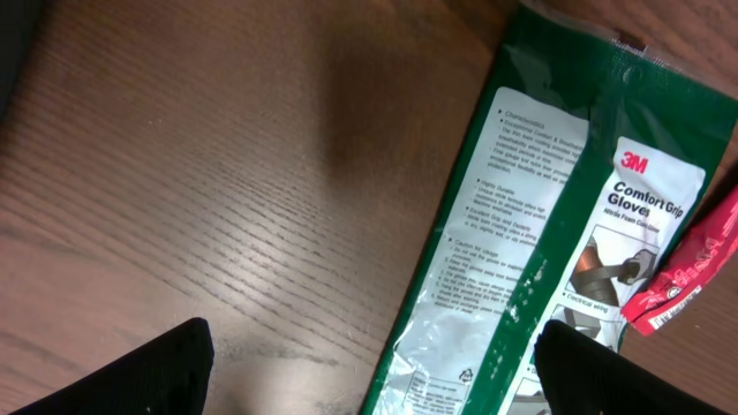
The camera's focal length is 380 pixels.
Q1. Locate the red crinkled plastic snack packet relative to the gripper fingertips. Express the answer as x, y, z in cm on the camera axes x forward, y right, z up.
A1. [10.5, 18.3, 1.3]

Q2. What are the components, in cm, of the vector that starts at the fingertips and ends at the green pack? Use camera axes x forward, y right, z up.
A2. [9.3, 11.5, 7.0]

